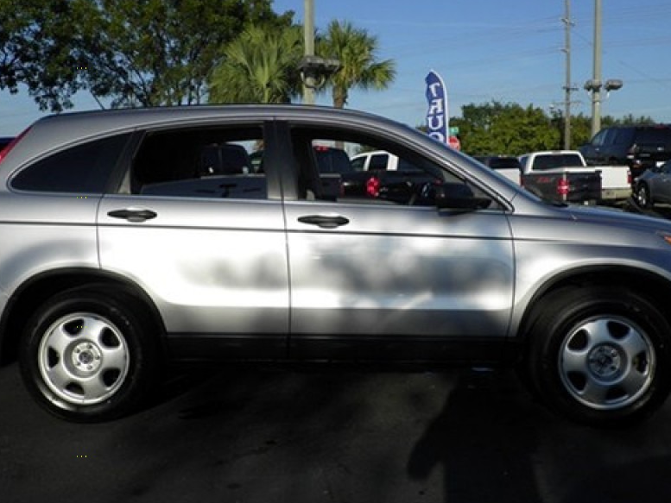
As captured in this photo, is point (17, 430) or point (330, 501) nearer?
point (330, 501)

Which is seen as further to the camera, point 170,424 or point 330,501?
point 170,424

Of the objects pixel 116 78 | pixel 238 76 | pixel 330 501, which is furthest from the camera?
pixel 116 78

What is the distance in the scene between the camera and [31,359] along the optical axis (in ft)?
14.2

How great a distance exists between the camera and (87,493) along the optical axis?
358 centimetres

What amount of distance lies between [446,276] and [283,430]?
1.25m

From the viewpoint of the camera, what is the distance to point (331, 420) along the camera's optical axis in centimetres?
450

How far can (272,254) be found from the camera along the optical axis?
4.18 metres

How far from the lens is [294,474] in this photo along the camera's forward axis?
12.4 feet

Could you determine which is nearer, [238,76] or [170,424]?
[170,424]

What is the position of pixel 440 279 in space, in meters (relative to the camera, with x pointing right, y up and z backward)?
(0.57, -0.15, -4.17)

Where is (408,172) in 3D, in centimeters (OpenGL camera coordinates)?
(64, 69, -680)

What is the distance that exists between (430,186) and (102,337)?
6.66ft

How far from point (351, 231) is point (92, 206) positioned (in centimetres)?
144

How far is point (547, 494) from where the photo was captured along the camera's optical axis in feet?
11.5

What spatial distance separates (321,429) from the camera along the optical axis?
436cm

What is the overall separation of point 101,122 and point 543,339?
2.77 meters

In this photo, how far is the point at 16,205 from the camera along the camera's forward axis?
4.32m

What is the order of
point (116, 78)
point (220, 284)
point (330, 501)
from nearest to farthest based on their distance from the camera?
1. point (330, 501)
2. point (220, 284)
3. point (116, 78)

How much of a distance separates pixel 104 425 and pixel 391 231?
6.45 ft

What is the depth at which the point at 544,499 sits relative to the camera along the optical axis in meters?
3.47

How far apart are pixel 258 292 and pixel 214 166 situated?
2.73ft

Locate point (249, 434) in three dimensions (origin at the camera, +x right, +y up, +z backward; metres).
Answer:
(-0.47, -1.00, -4.30)
